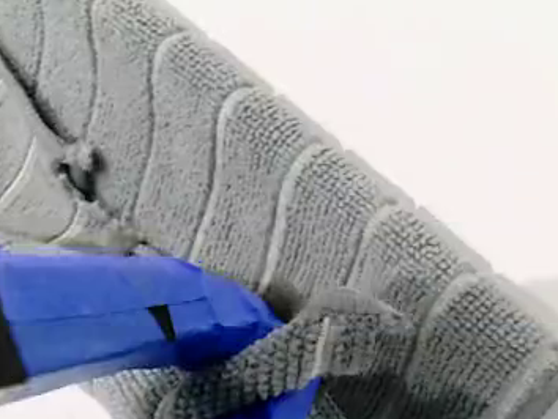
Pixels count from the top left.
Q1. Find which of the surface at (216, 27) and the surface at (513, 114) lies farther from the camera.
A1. surface at (216, 27)

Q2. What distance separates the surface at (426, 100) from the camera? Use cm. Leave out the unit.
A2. 16.1

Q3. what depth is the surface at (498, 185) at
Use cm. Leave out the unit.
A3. 15.4

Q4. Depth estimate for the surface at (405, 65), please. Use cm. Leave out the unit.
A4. 16.3

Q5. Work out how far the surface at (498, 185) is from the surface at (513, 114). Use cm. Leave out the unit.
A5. 1.5

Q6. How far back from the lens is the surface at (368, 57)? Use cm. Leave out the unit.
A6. 16.8

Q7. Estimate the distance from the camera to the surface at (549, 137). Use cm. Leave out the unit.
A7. 14.6

